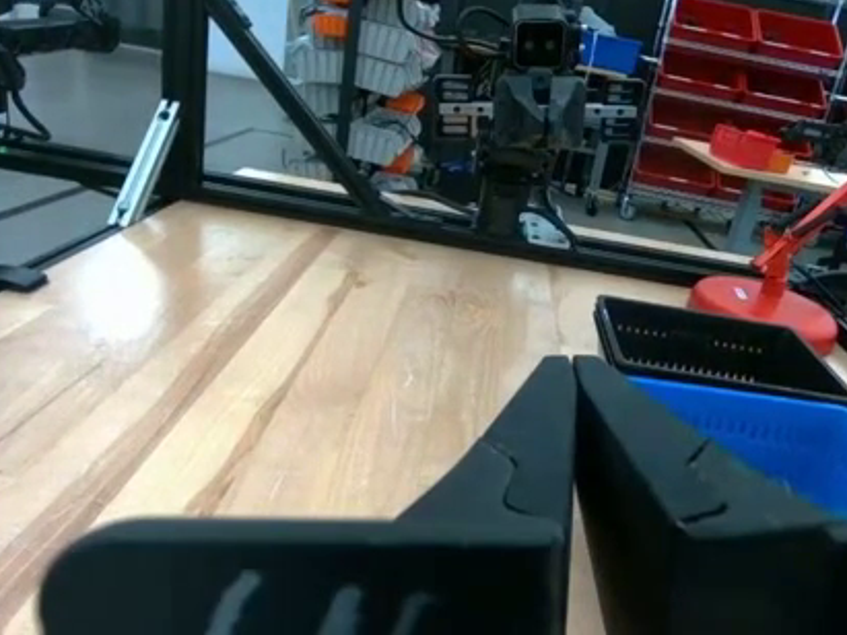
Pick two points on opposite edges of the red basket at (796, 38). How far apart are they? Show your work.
True span ≈ 45.6 cm
Edges: (759, 32), (841, 47)
Span in pixels = √((841 - 759)² + (47 - 32)²) = 83 px
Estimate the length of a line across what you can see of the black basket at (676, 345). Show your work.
True span ≈ 16.0 cm
Edges: (597, 332), (828, 368)
Span in pixels = √((828 - 597)² + (368 - 332)²) = 234 px
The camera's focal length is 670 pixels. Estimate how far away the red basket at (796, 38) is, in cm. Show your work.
Distance from the camera = focal length × true span / span in pixels = 670 × 45.6 / 83 = 368.1 cm
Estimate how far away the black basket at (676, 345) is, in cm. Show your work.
Distance from the camera = focal length × true span / span in pixels = 670 × 16.0 / 234 = 45.8 cm
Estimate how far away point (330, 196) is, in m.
0.79
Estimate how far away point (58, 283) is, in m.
0.50
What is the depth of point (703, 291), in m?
0.68
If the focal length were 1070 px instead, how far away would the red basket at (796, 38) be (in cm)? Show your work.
Distance from the camera = focal length × true span / span in pixels = 1070 × 45.6 / 83 = 587.9 cm
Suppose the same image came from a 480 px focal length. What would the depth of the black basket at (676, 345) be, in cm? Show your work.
Distance from the camera = focal length × true span / span in pixels = 480 × 16.0 / 234 = 32.8 cm
